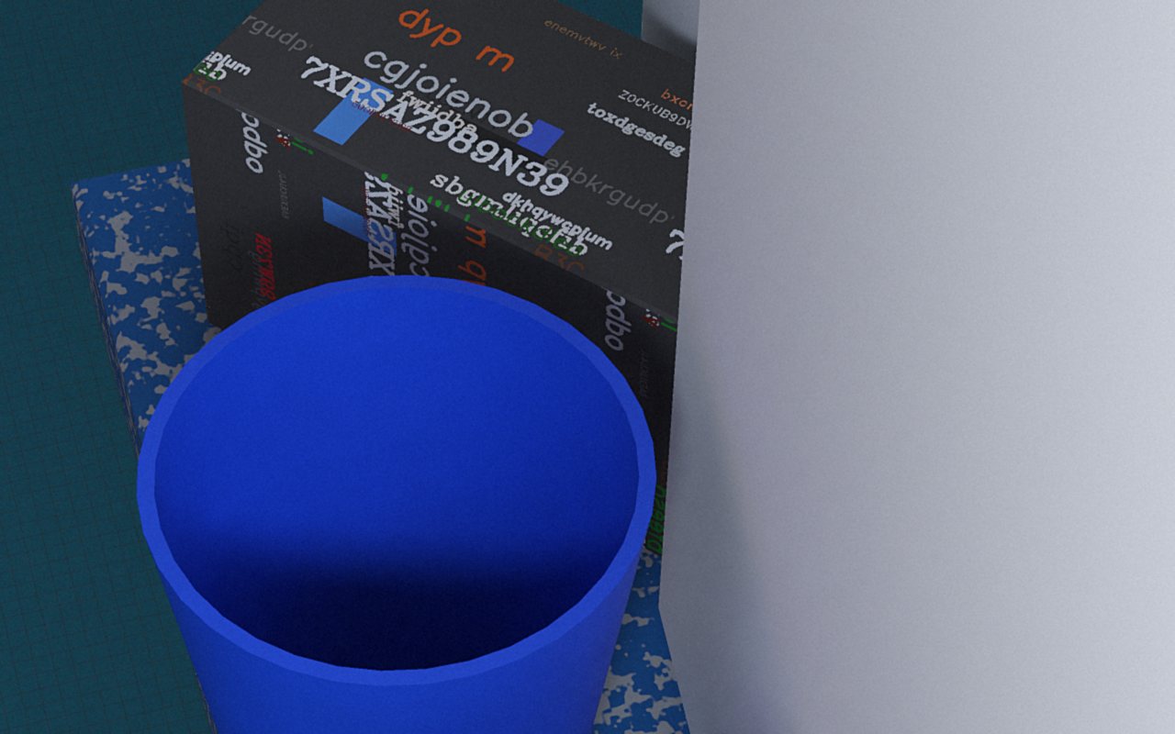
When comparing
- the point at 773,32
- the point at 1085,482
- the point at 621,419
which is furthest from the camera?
the point at 621,419

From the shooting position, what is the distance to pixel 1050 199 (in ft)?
1.103

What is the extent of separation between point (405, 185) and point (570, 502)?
8.2 cm

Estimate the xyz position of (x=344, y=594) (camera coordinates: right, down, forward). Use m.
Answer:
(-0.049, 0.046, 0.621)

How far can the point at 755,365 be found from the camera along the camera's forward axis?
51.4cm

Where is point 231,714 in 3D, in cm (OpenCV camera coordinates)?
(-6.3, 6.2, 55.0)

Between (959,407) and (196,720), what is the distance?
1149 mm

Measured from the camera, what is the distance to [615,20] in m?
1.815

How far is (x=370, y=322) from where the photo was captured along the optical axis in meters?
0.574

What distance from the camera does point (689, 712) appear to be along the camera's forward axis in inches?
24.91

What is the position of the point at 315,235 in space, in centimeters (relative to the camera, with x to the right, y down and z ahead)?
(-5.8, -2.8, 65.5)

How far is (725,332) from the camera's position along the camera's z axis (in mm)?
537

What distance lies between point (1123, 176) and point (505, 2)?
0.362 m

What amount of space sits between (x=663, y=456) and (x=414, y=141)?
0.083 meters

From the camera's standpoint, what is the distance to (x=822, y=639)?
490mm

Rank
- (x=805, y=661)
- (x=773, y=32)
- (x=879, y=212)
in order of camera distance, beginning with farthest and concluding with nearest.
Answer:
1. (x=805, y=661)
2. (x=773, y=32)
3. (x=879, y=212)

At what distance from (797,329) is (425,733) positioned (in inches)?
4.13

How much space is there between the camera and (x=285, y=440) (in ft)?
1.919

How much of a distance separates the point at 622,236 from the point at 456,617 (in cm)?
8.5

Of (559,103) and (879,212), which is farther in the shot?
(559,103)

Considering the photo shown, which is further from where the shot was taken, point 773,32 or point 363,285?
point 363,285

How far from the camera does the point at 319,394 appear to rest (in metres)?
0.582
